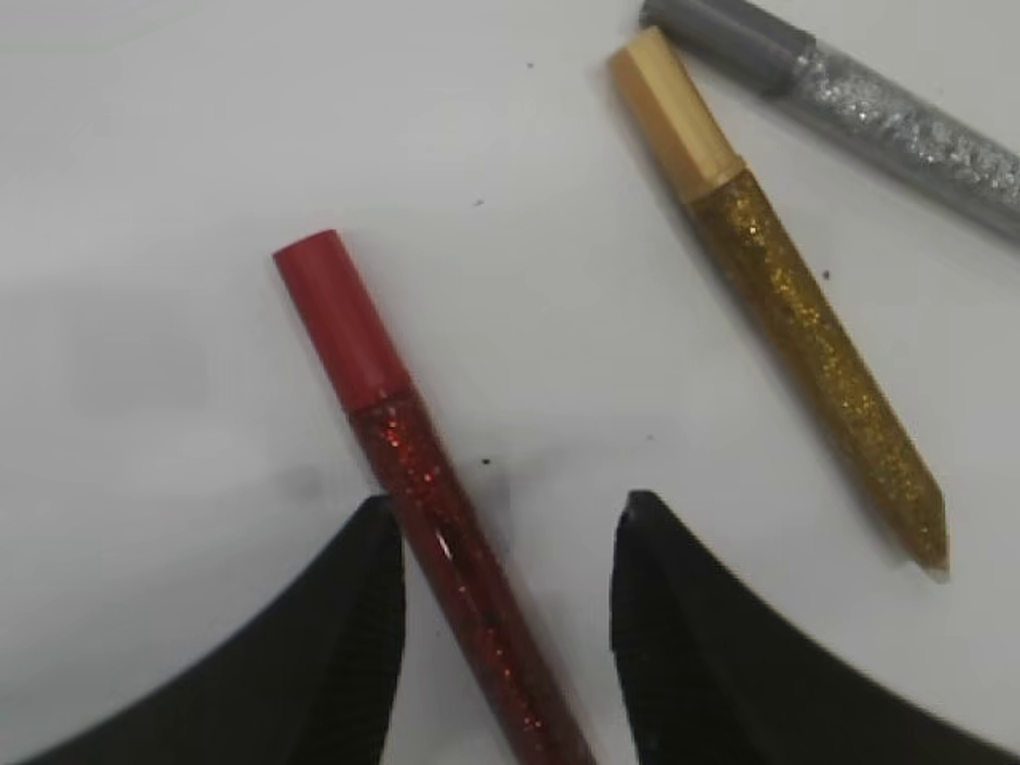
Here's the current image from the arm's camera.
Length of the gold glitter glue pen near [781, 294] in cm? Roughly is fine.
13
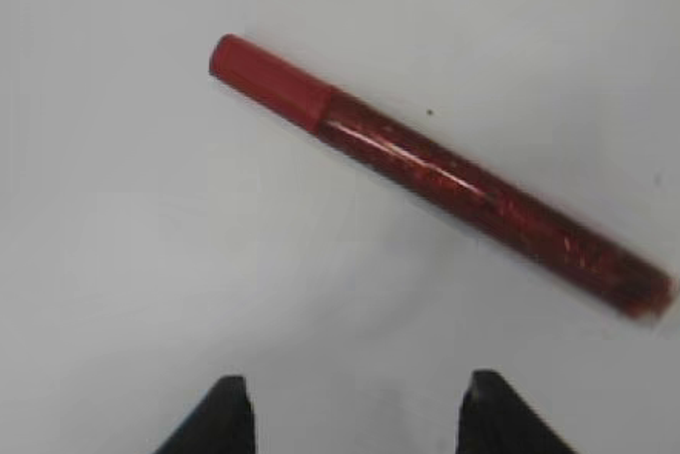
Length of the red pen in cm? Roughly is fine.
13
